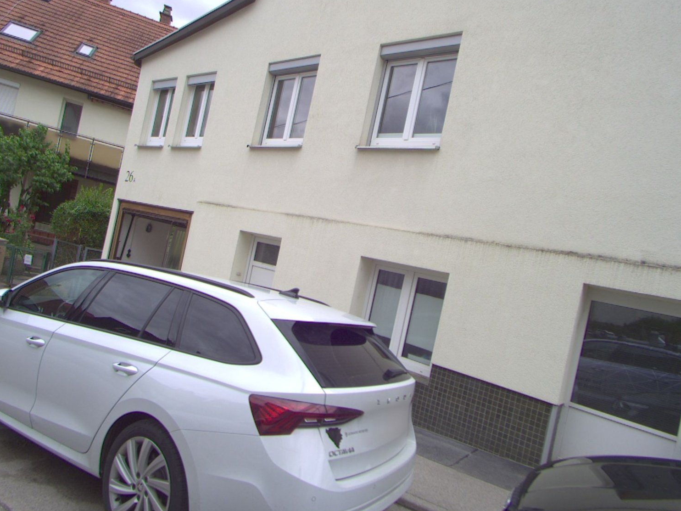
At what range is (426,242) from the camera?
5526mm

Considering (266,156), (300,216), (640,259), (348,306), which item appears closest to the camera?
(640,259)

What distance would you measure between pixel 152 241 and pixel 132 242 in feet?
1.65

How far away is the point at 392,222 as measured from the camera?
5.90 m

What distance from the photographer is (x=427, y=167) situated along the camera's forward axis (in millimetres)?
5727

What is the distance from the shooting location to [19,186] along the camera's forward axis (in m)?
17.7

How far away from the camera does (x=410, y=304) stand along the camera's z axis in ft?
19.2

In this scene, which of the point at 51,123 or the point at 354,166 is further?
the point at 51,123

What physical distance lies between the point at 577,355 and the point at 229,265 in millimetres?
5255

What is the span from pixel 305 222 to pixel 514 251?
120 inches

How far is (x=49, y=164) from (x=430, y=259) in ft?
48.1

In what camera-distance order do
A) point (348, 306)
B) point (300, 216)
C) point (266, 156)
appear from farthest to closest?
point (266, 156) → point (300, 216) → point (348, 306)

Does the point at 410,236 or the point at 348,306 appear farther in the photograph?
the point at 348,306

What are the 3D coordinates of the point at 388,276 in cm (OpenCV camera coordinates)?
(63, 27, 604)

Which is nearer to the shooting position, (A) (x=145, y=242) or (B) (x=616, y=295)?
(B) (x=616, y=295)

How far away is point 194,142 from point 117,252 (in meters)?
3.21

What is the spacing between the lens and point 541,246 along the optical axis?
482cm

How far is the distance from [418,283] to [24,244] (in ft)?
48.0

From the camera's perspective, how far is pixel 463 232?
5343 mm

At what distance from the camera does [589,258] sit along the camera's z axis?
14.8 ft

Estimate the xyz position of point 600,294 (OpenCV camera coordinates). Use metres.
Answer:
(2.63, 0.39, 4.65)

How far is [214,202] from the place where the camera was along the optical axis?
8.16 metres

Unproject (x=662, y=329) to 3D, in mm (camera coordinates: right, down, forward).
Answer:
(3037, 673, 4354)
